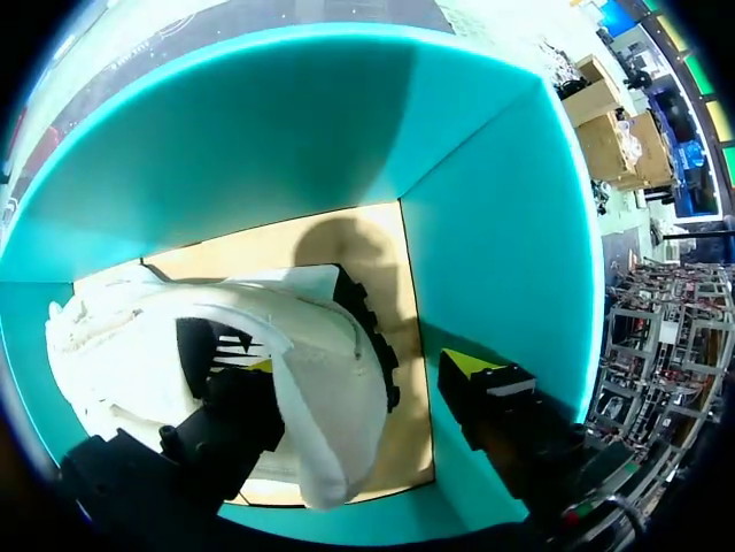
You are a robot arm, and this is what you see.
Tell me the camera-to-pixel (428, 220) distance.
129 mm
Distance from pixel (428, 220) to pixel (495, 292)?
60 mm
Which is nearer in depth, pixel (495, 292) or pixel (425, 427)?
Pixel (495, 292)
